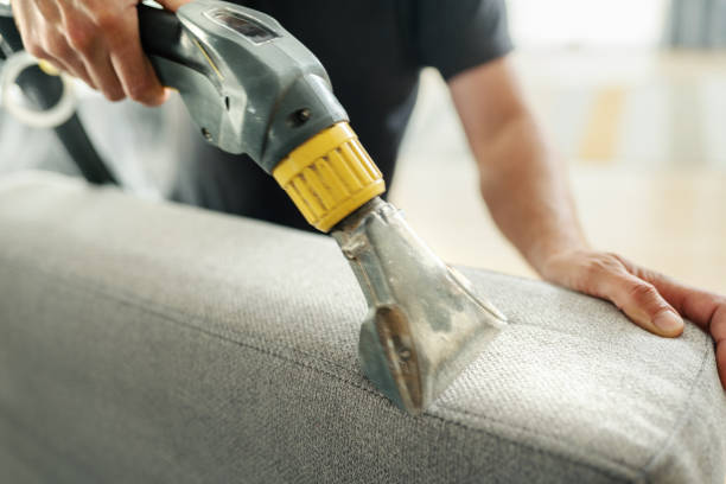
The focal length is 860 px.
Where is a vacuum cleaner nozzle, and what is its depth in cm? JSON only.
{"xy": [411, 309], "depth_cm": 57.5}
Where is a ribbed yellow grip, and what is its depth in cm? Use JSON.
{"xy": [330, 176], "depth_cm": 57.0}
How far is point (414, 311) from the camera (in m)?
0.576
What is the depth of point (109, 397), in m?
0.756
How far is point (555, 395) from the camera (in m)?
0.563
